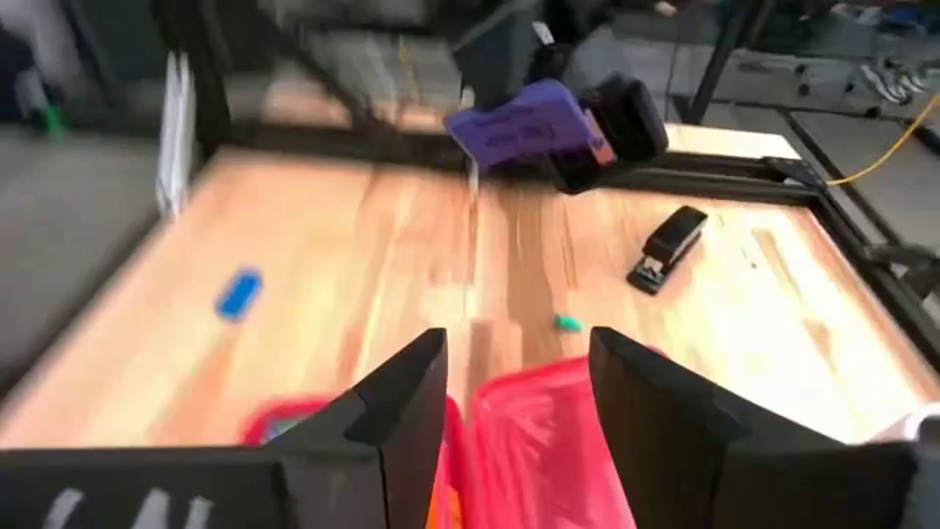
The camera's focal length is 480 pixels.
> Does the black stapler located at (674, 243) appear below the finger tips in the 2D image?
no
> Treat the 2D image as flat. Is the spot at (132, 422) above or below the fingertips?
below
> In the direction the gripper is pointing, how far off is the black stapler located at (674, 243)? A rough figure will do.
32 cm
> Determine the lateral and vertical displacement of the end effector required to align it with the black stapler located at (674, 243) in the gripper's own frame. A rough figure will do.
17 cm right / 8 cm down
